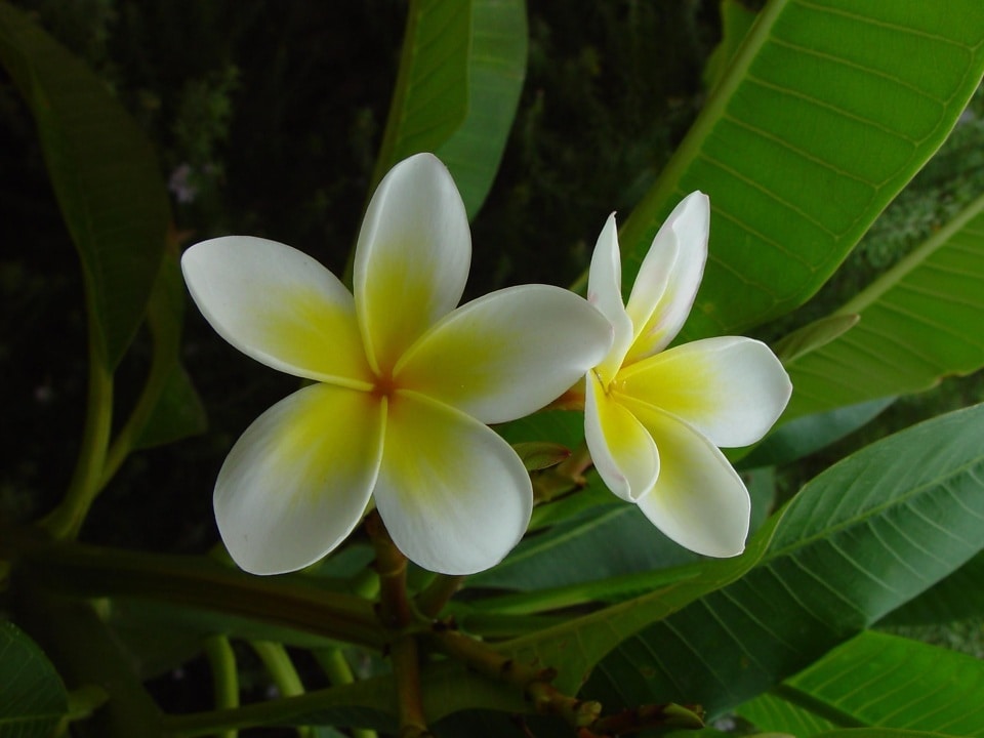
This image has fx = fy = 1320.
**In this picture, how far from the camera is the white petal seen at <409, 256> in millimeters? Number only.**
218

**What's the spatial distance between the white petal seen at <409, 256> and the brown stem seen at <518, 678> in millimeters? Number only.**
88

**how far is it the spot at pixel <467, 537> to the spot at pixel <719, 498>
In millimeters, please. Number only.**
46

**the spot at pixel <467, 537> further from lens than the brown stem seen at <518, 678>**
no

